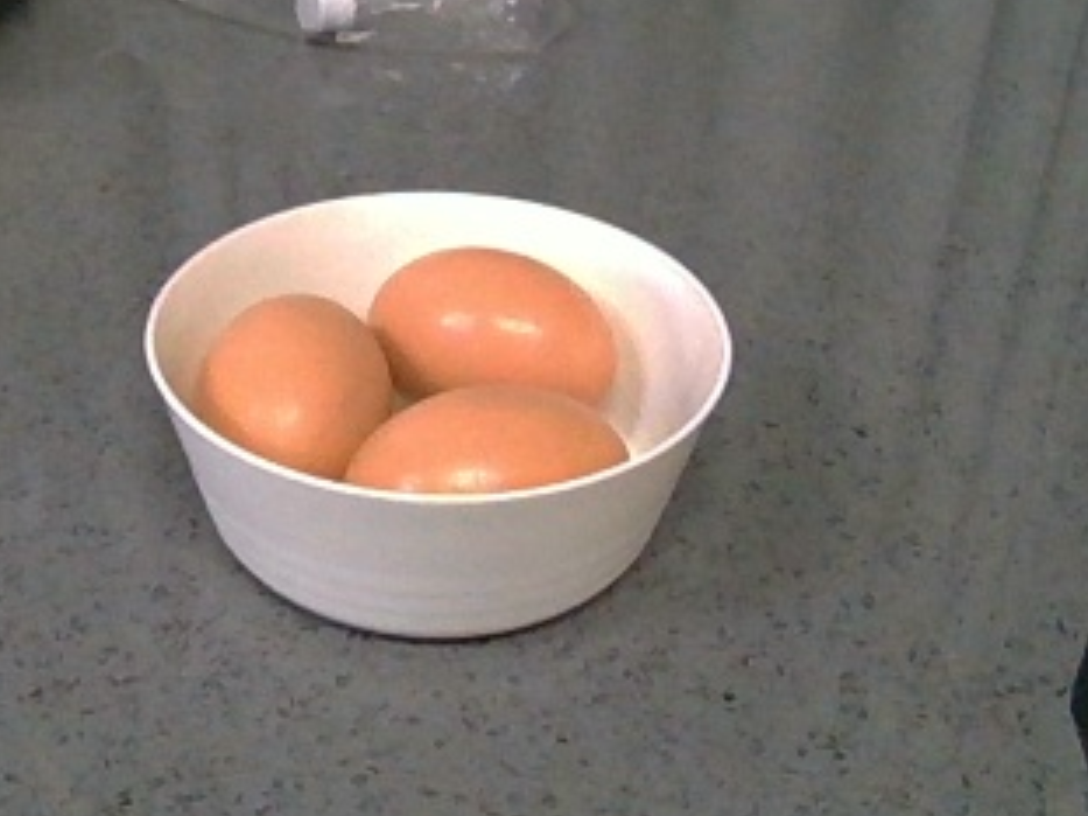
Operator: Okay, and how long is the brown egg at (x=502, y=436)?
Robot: 4.8 cm
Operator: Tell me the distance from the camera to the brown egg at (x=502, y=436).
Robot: 25.7 cm
